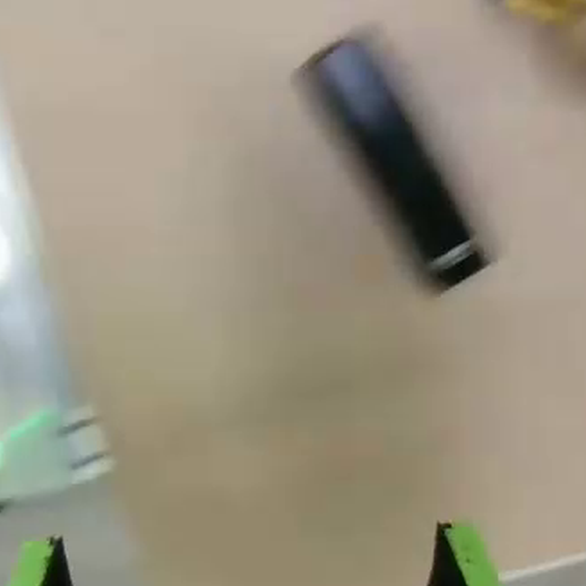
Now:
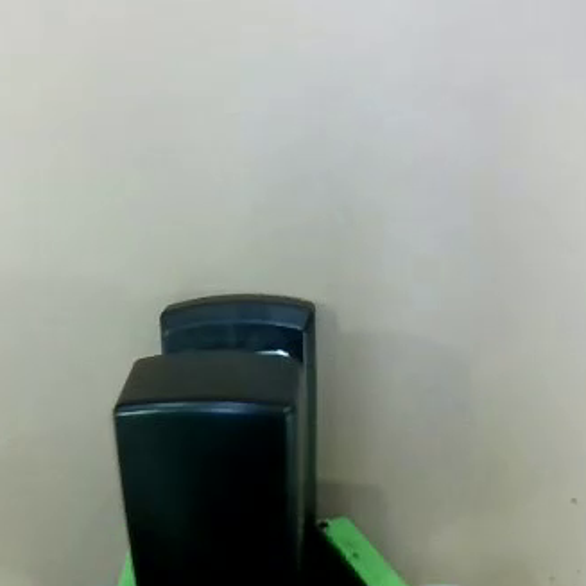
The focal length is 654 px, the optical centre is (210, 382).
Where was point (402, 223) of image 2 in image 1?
out of view
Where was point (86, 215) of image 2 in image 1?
[259, 29]
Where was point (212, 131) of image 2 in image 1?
out of view
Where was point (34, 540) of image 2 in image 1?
[278, 200]
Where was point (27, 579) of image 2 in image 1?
[279, 228]
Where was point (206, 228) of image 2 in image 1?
[317, 18]
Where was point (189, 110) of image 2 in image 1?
out of view
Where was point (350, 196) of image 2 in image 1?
out of view
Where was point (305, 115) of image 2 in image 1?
out of view
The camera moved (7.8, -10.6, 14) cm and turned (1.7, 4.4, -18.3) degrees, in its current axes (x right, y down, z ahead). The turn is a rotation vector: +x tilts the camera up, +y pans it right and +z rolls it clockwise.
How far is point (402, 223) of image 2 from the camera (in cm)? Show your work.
Same point in image 1: out of view, so can't triangulate
Depth by eye ≈ 12.8 cm
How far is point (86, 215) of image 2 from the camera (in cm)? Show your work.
Same point in image 1: (259, 29)
Lens distortion: too large to triangulate
Depth by eye ≈ 14.0 cm
